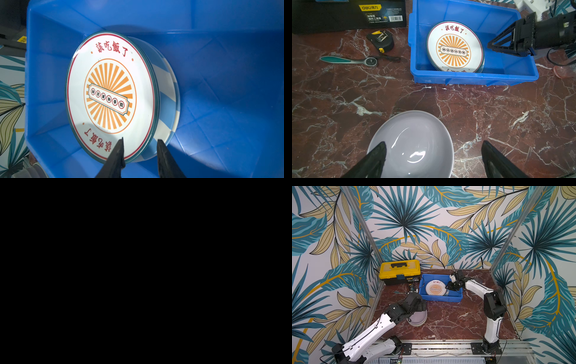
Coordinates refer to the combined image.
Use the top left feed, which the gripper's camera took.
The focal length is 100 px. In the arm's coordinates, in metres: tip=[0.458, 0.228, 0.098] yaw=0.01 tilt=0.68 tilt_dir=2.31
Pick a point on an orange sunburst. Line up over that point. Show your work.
Orange sunburst: at (109, 92)
Spot straight below the gripper: (151, 130)
Offset right in the image ≈ -0.086 m
Offset up in the image ≈ 0.044 m
Image right, in the arm's axes = (cos(yaw), sin(yaw)) = (cos(0.01), sin(0.01)) = (1.000, 0.010)
Image up, in the arm's axes = (-sin(yaw), cos(yaw)) = (-0.010, 1.000)
Move = offset right · image right + offset up · image up = -0.086 · (1.000, 0.010) + 0.044 · (-0.010, 1.000) = (-0.086, 0.043) m
Target = tip + move = (0.458, 0.228) + (-0.086, 0.043) = (0.372, 0.271) m
Distance to move = √((-0.086)² + 0.043²) = 0.096 m
Lined up already (within 0.02 m)? 0.096 ≥ 0.02, so no
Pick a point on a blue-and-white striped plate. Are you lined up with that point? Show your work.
Blue-and-white striped plate: at (167, 100)
Spot straight below the gripper: (151, 130)
Offset right in the image ≈ 0.016 m
Offset up in the image ≈ 0.034 m
Image right, in the arm's axes = (cos(yaw), sin(yaw)) = (cos(0.01), sin(0.01)) = (1.000, 0.010)
Image up, in the arm's axes = (-sin(yaw), cos(yaw)) = (-0.010, 1.000)
Move = offset right · image right + offset up · image up = 0.016 · (1.000, 0.010) + 0.034 · (-0.010, 1.000) = (0.016, 0.034) m
Target = tip + move = (0.458, 0.228) + (0.016, 0.034) = (0.474, 0.262) m
Distance to move = √(0.016² + 0.034²) = 0.038 m
Lined up (within 0.02 m)? 0.038 ≥ 0.02, so no
